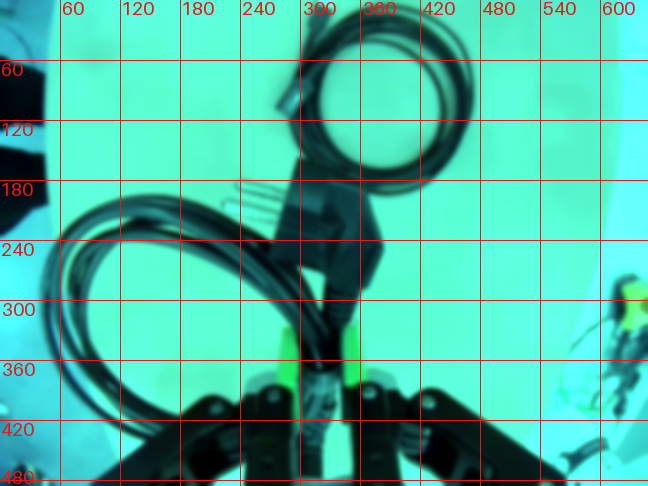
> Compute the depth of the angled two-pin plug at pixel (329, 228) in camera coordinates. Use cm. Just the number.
10.9
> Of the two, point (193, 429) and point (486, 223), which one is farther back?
point (486, 223)
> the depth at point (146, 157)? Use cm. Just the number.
29.1
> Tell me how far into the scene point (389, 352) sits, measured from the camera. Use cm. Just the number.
36.0
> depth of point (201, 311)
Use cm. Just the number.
33.8
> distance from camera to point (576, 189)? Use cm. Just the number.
31.3
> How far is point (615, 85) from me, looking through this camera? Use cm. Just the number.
27.7
